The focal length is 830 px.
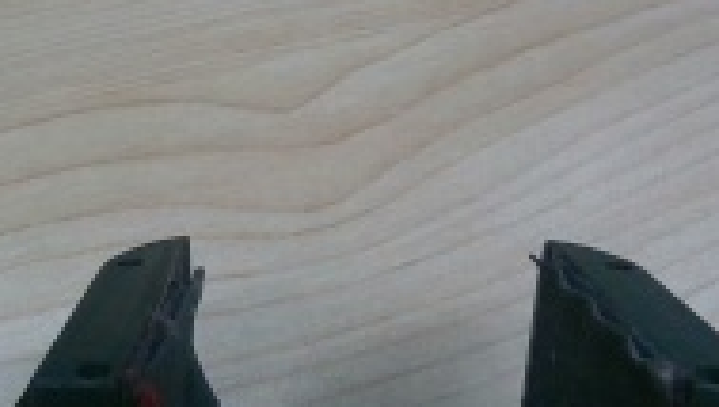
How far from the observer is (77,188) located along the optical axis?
5.86 inches

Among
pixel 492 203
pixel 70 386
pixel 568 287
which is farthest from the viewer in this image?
pixel 492 203

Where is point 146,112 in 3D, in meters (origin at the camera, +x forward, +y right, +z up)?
(0.161, -0.042, 0.018)

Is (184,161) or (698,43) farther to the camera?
(698,43)

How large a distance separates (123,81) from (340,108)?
0.044 metres

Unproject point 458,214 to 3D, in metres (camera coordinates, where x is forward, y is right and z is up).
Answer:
(0.152, 0.018, -0.002)

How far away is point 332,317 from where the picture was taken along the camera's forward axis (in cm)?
13.6

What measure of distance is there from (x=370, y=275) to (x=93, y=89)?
0.226 feet

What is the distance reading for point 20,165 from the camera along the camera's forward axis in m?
0.151

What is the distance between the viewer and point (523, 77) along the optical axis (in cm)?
17.5

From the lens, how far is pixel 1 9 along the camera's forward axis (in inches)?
6.96

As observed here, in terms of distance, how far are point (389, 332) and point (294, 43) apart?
0.070 meters

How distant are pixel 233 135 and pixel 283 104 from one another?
0.49 inches

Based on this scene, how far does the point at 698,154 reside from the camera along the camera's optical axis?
0.165 metres

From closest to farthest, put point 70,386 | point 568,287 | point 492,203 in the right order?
point 70,386
point 568,287
point 492,203

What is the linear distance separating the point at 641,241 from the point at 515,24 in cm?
5.8

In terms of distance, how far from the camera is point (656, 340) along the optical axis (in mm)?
78

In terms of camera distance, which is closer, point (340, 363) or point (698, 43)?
point (340, 363)

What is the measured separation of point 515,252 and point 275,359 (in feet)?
0.154

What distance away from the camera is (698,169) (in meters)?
0.163

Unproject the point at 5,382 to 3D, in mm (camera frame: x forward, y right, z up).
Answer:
(124, -56, -28)

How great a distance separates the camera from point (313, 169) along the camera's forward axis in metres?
0.156

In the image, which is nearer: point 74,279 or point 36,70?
point 74,279
